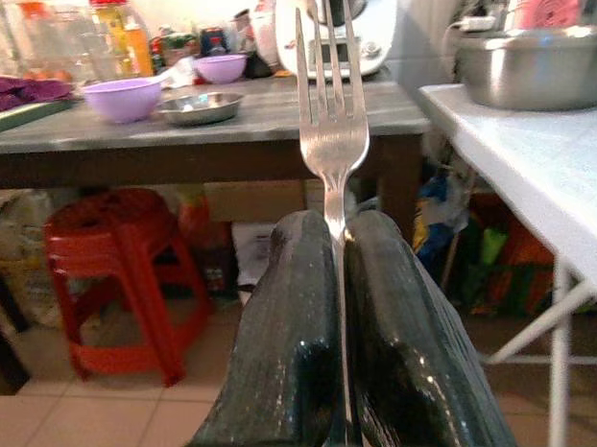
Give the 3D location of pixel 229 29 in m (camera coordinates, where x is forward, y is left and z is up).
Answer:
(1.163, 0.207, 0.587)

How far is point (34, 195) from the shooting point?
1.222 m

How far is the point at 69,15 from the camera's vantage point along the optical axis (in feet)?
3.829

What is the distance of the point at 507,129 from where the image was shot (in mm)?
524

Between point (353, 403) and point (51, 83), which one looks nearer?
point (353, 403)

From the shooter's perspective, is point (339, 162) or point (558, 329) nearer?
point (339, 162)

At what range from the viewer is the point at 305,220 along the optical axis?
0.292 feet

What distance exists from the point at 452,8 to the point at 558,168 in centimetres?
95.2

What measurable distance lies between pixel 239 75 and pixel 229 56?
0.224 ft

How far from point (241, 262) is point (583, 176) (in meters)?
0.883

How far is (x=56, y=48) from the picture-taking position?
1.213m

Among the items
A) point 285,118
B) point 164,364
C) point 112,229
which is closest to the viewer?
point 285,118

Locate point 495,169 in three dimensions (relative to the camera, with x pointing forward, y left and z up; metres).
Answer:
(0.454, -0.231, 0.064)

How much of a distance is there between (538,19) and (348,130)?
0.865 metres

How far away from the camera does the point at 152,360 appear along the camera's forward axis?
1046 mm

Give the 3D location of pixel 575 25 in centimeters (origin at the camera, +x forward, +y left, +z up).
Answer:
(77.7, -55.8, 39.9)

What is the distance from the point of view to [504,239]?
1.011m

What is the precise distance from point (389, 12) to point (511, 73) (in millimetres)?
456

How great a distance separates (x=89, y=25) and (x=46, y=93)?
40.7cm

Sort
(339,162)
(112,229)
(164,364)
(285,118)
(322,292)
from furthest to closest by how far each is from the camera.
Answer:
(164,364), (112,229), (285,118), (339,162), (322,292)

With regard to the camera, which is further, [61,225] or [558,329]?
[61,225]

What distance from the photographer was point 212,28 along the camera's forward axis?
3.783ft

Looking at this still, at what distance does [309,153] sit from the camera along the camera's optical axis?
12.5 cm
